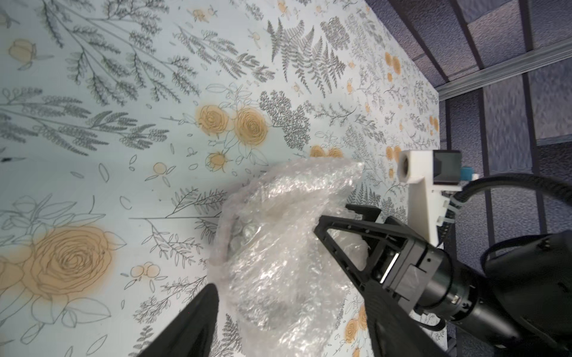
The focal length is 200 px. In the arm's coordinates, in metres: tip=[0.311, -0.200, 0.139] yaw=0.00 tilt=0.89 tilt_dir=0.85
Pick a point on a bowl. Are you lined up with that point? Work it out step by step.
Bowl: at (239, 235)
Going straight down, the gripper lands at: (240, 267)
Error right in the image: about 0.000 m
Error up in the image: about 0.020 m
Image right, in the arm's axes = (cos(yaw), sin(yaw)) = (cos(0.00), sin(0.00)) = (1.000, 0.000)
Image up, in the arm's axes = (-sin(yaw), cos(yaw)) = (0.000, 1.000)
Move = error right * image right + error up * image up = 0.000 * (1.000, 0.000) + 0.020 * (0.000, 1.000) = (0.000, 0.020) m
Target = tip + move = (0.311, -0.200) + (0.000, 0.020) = (0.311, -0.180) m
Distance to move = sqrt(0.000^2 + 0.020^2) = 0.02000 m
Lined up (within 0.02 m)? 0.02000 >= 0.02, so no
